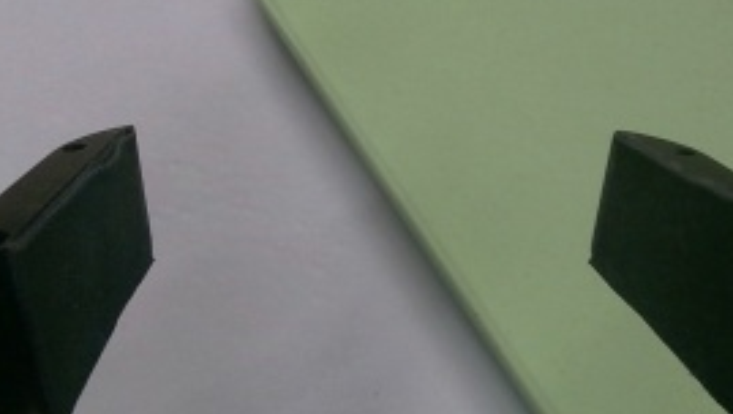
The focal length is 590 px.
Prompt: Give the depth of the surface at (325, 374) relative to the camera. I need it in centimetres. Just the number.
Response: 16.4

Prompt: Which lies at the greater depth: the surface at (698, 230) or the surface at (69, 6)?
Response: surface at (69, 6)

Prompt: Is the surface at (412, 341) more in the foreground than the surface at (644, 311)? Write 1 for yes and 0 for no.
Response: 0

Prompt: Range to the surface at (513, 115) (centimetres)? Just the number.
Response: 20.3

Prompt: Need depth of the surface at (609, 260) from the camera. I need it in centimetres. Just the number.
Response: 10.7

